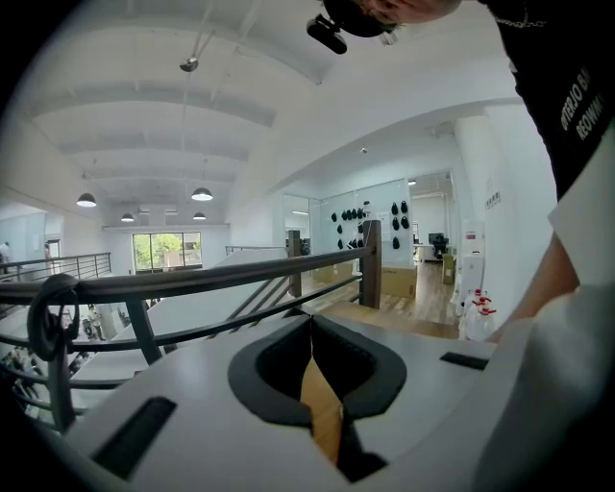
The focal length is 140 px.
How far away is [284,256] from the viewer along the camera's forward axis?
234.7 centimetres

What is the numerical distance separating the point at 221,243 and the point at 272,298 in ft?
15.562

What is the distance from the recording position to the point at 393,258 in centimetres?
282.4

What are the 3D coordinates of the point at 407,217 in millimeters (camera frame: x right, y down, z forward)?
(2007, -549, 2566)

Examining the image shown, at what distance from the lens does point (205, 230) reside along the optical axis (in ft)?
17.005

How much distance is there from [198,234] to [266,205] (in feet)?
13.116

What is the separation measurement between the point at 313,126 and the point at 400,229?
246.1cm

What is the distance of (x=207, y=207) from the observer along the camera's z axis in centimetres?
499.7

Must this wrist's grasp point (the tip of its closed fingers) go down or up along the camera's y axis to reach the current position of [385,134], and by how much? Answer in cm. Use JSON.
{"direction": "up", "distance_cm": 115.5}

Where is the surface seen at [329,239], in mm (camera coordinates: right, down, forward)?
(589, -143, 4055)

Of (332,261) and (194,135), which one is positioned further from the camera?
(194,135)

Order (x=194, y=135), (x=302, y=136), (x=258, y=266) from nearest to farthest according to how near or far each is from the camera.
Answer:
1. (x=258, y=266)
2. (x=302, y=136)
3. (x=194, y=135)

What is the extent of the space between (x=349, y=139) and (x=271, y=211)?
7.479ft

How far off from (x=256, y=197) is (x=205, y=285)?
10.492 feet

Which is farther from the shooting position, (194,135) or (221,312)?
(194,135)

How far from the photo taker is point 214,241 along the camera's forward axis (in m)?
5.406

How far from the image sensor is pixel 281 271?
0.624m

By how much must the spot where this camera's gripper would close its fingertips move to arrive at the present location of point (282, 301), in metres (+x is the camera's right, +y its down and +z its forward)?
(-0.422, 0.841, 2.080)

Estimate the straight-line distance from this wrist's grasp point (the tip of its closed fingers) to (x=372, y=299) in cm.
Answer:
141.5

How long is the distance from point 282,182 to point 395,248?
8.459 ft

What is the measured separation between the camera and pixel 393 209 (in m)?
2.754

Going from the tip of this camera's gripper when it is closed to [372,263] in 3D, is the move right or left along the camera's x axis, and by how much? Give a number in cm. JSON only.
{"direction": "right", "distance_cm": 59.9}

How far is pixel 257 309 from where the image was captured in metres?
1.909

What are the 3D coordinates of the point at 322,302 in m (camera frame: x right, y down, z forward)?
(0.254, 1.030, 2.487)

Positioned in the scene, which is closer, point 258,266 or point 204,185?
point 258,266

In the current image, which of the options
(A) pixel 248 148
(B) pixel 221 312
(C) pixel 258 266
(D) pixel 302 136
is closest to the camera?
(C) pixel 258 266

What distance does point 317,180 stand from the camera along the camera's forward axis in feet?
12.990
